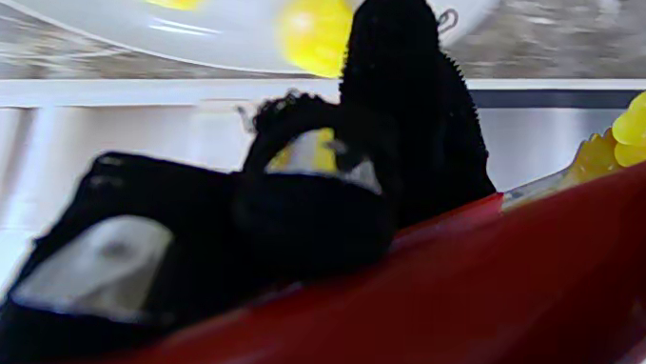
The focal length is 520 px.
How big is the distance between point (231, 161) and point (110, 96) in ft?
0.510

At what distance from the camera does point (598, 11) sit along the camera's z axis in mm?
290

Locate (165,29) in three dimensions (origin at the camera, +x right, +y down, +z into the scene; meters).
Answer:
(-0.099, -0.098, 0.336)

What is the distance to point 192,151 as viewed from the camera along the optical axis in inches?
25.04

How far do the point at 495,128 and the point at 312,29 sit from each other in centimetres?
31.2

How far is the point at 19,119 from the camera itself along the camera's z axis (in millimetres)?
700

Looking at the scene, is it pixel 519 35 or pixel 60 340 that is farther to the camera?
pixel 519 35

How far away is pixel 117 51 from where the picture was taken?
0.473 meters

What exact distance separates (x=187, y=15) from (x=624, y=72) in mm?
332

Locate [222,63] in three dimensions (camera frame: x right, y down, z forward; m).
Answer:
(-0.069, -0.084, 0.368)

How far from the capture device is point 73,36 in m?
0.434

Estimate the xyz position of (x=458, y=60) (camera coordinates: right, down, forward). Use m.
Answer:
(0.105, -0.094, 0.387)

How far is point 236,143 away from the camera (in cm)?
62.0

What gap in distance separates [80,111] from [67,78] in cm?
11.6

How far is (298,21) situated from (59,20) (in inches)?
5.42

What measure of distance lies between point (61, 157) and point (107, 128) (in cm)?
6.6

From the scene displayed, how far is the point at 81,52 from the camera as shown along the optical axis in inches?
18.74

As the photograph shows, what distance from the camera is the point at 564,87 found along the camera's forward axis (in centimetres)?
43.5

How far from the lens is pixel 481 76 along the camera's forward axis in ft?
1.390
